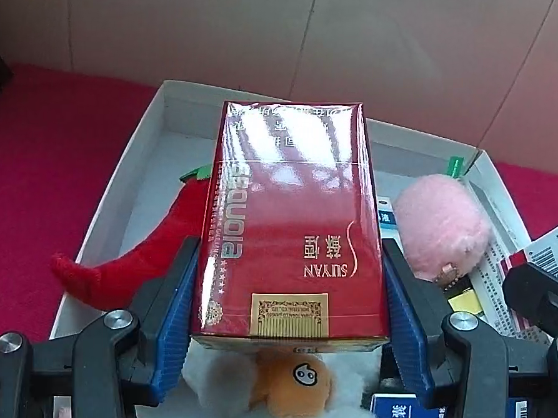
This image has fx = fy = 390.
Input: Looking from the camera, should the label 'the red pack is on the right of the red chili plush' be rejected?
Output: No.
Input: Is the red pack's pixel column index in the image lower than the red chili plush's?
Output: No.
